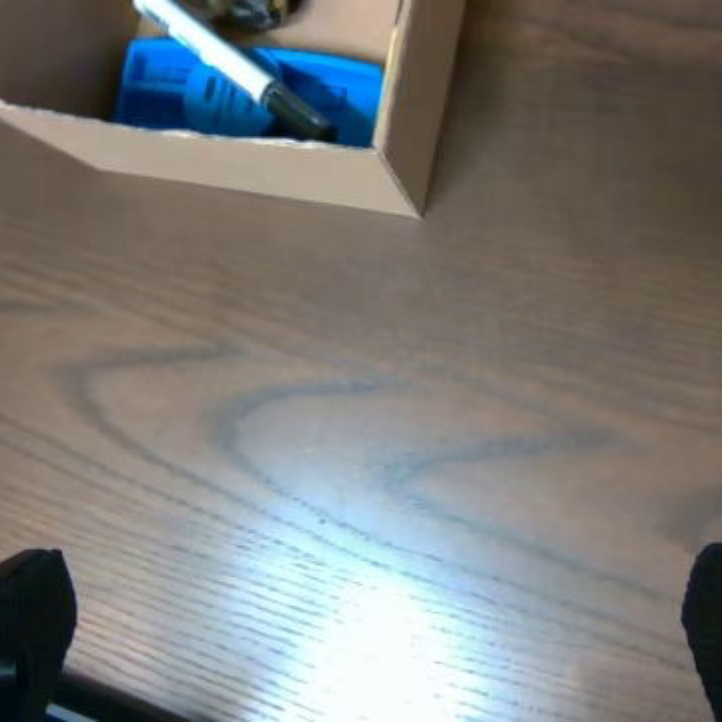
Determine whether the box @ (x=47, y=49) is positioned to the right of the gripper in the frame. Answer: No
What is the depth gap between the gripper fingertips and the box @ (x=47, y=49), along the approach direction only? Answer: 0.277 m
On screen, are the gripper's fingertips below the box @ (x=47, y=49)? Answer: Yes
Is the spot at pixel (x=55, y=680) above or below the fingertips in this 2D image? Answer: Below
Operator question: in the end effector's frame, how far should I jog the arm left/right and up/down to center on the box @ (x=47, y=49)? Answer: Left by 0.161 m; up by 0.078 m
